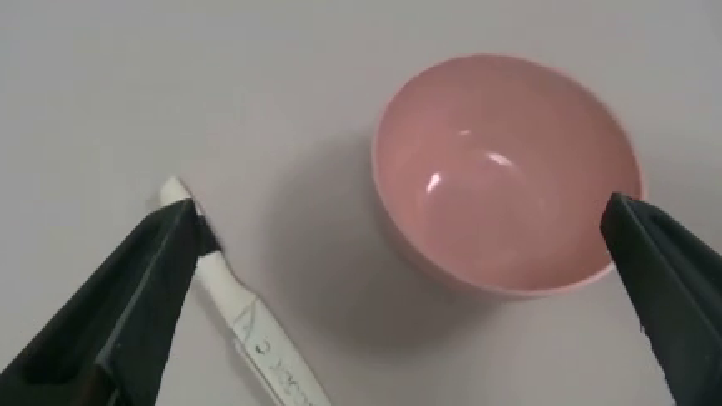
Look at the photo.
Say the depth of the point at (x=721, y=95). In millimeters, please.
444 millimeters
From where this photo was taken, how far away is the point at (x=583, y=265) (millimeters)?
287 millimeters
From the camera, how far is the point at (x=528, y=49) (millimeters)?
448 millimeters
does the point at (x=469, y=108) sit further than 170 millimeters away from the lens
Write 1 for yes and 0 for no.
1
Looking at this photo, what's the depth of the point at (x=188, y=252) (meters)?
0.12 meters
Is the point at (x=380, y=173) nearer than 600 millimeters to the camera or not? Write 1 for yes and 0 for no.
1
